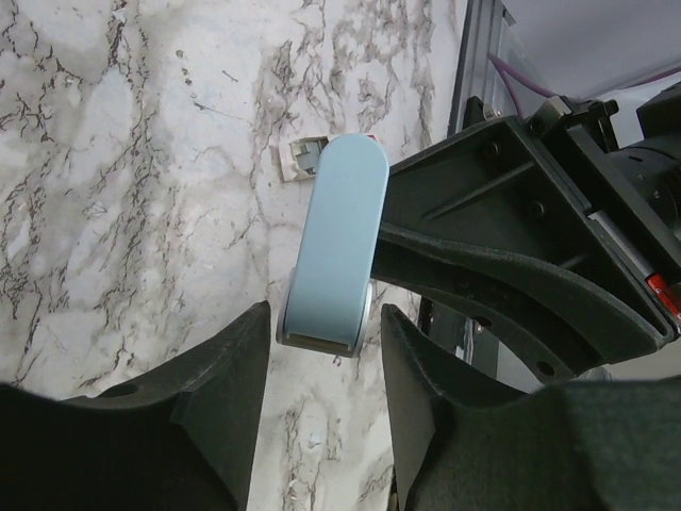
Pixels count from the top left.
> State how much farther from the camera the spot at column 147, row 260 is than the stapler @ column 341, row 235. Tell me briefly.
Around 11.8 cm, I think.
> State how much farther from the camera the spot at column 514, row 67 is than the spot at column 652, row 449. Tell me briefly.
Around 59.5 cm, I think.
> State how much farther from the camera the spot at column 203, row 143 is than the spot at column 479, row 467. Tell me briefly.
Around 22.3 cm, I think.
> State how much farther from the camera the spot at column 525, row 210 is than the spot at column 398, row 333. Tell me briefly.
Around 4.9 cm, I think.
